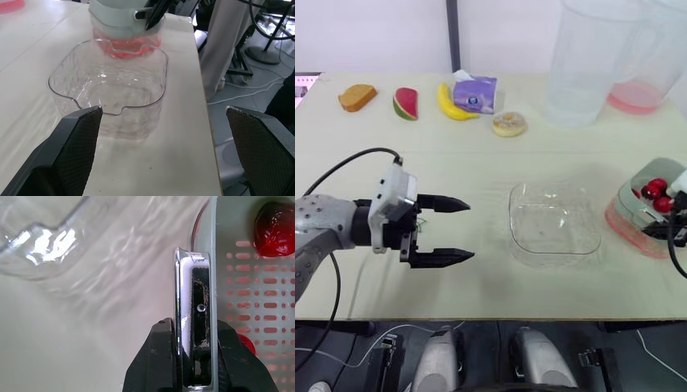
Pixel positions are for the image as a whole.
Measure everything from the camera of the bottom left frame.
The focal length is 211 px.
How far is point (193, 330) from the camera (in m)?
0.068
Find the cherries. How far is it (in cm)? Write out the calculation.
Pixel: (280, 221)
Endpoints: (280, 202), (280, 256)
Size in pixels = 256 - 202 = 54 px
True size ≈ 3.2 cm
Distance from the camera = focal length * true size / size in pixels = 211 * 3.2 / 54 = 12.5 cm
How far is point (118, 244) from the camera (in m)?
0.172
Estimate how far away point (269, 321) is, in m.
0.144
